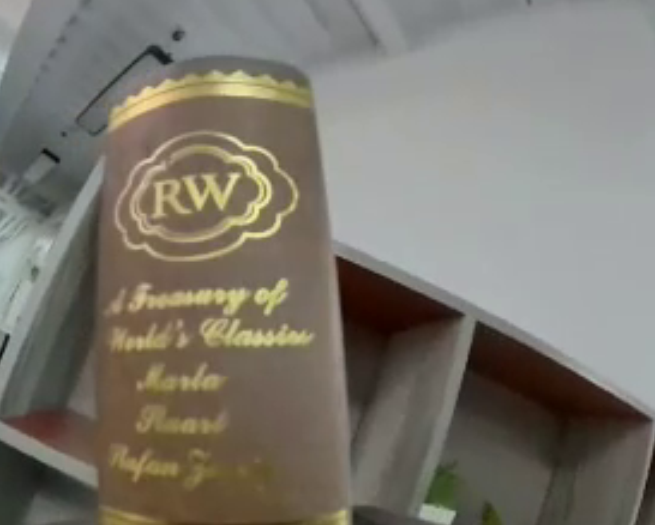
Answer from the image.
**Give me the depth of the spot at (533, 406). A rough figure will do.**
It's roughly 45 centimetres from the lens.

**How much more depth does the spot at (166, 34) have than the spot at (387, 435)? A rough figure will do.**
About 161 centimetres further away.

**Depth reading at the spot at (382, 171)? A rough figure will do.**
That's 128 centimetres.

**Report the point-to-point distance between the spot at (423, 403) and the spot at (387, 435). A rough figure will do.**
I'd say 5 centimetres.

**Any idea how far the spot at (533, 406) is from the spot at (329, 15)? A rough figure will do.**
About 188 centimetres.

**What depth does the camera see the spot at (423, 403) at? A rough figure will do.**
29 centimetres, roughly.

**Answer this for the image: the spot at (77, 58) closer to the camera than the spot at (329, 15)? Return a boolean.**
false

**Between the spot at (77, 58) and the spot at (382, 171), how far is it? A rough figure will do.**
242 centimetres or so.

